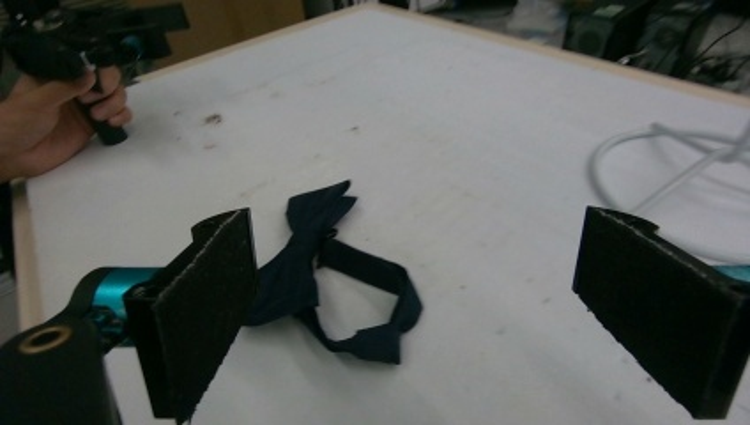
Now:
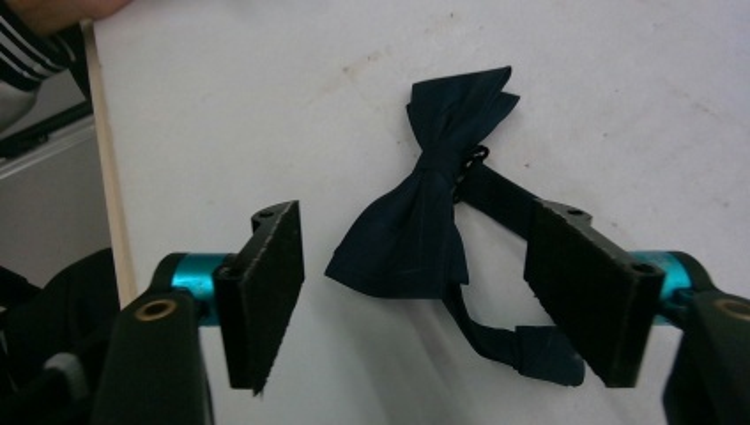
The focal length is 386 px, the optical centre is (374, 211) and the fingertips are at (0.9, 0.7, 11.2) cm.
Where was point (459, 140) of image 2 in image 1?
[315, 225]
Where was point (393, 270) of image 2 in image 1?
[268, 301]
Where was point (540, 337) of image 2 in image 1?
[375, 332]
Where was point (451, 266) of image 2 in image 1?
[308, 297]
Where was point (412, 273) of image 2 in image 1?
[281, 305]
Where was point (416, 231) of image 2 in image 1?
[284, 279]
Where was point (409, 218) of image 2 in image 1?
[281, 274]
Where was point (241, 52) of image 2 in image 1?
[160, 190]
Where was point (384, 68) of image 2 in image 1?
[270, 191]
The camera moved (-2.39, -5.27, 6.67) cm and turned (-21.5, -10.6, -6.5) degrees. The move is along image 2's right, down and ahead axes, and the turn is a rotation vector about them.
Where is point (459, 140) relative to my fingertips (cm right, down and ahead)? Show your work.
Same point in image 1: (315, 225)
Lens distortion: small
With the camera's turn undone = (315, 225) rotated by (21.5, 10.6, 6.5) degrees = (394, 72)
Parallax in y = 72 - 140 = -68 px
Pixels from centre = 72 - 211 = -139 px
Depth = (focal length × move down - pixels from centre × move ahead) / parallax = (386 × (-5.27) - (-139) × 6.67) / (-68) = (-2034.22 - (-927.13)) / (-68) = -1107.09 / (-68) = 16.3 cm
Right of the camera = (x - centre x) × depth / focal length = (459 - 374) × 16.3 / 386 = 3.6 cm
Down from the camera = (y - centre y) × depth / focal length = (140 - 211) × 16.3 / 386 = -3.0 cm
Offset = (right, down, depth) - fingertips = (3.6, -3.0, 16.3) - (0.9, 0.7, 11.2) = (2.7, -3.7, 5.1) cm
Would the fingertips close on that exact spot? no
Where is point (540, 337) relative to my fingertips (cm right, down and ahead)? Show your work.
Same point in image 1: (375, 332)
Lens distortion: small
With the camera's turn undone = (375, 332) rotated by (21.5, 10.6, 6.5) degrees = (441, 187)
Parallax in y = 187 - 337 = -150 px
Pixels from centre = 187 - 211 = -24 px
Depth = (focal length × move down - pixels from centre × move ahead) / parallax = (386 × (-5.27) - (-24) × 6.67) / (-150) = (-2034.22 - (-160.08)) / (-150) = -1874.14 / (-150) = 12.5 cm
Right of the camera = (x - centre x) × depth / focal length = (540 - 374) × 12.5 / 386 = 5.4 cm
Down from the camera = (y - centre y) × depth / focal length = (337 - 211) × 12.5 / 386 = 4.1 cm
Offset = (right, down, depth) - fingertips = (5.4, 4.1, 12.5) - (0.9, 0.7, 11.2) = (4.5, 3.4, 1.3) cm
Would the fingertips close on that exact spot? no
